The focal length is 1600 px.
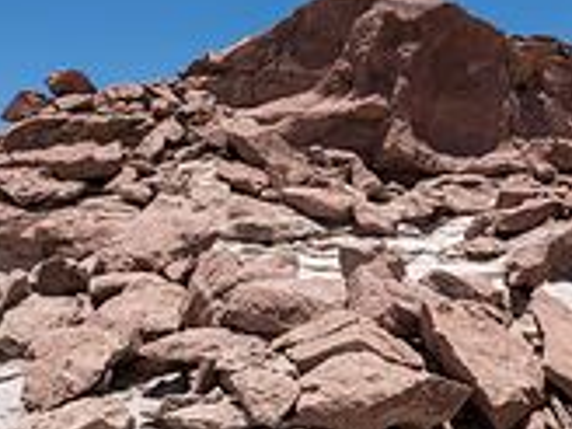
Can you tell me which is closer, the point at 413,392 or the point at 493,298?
the point at 413,392

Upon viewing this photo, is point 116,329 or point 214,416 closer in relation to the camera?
point 214,416

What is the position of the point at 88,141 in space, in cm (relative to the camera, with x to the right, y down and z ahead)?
(-259, -96, 2129)

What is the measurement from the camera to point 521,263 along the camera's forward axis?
1627cm

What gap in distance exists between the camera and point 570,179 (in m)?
21.7

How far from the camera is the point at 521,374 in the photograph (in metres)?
12.6

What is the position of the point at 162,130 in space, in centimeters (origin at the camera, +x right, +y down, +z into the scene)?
(-161, -109, 2107)

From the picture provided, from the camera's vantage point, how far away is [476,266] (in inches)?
708

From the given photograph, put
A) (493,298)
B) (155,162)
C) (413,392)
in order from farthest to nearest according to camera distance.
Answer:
1. (155,162)
2. (493,298)
3. (413,392)

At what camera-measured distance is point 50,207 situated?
1984 cm

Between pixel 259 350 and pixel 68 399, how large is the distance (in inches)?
70.0

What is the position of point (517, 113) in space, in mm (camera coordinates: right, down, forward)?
(3253, -1419, 22351)

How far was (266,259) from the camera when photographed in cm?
1650

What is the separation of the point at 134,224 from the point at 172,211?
0.50 m

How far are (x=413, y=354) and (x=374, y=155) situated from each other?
9044 millimetres

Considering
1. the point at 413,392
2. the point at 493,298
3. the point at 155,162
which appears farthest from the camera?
the point at 155,162

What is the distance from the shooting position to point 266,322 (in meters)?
14.5

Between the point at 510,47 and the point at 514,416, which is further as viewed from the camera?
the point at 510,47

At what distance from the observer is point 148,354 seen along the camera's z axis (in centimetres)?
1491

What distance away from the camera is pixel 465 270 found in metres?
17.7

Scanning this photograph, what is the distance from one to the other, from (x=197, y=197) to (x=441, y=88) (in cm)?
440

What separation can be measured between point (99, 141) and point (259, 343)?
786 centimetres

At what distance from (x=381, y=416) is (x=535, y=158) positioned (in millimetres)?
10592
